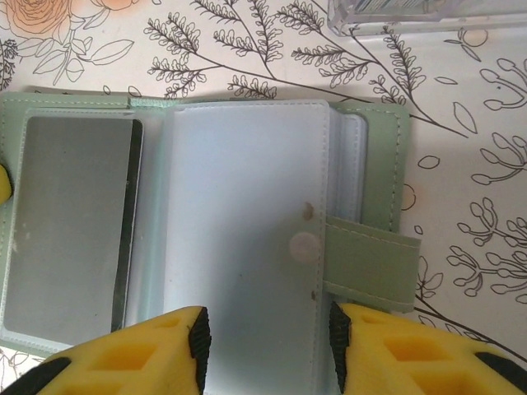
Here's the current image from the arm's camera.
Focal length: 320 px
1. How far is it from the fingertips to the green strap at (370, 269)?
roughly 34 millimeters
